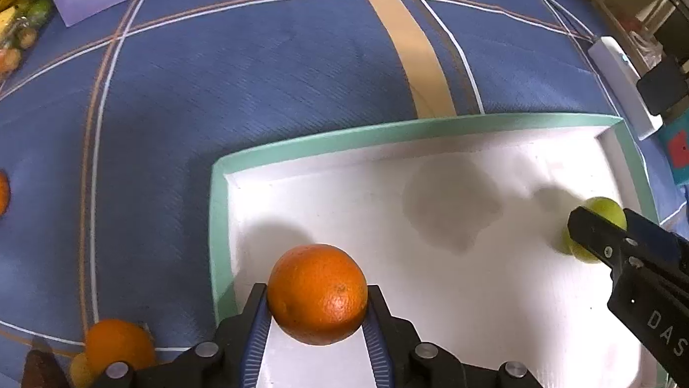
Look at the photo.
(1) After a top-bottom mirror of this image, would the part of the white tray at [220, 219] sit in the right or left half?
Solution: left
(2) Moving sideways at a steady speed, the white tray at [220, 219] would exit the picture slowest by heading which way, right or left?
Solution: right
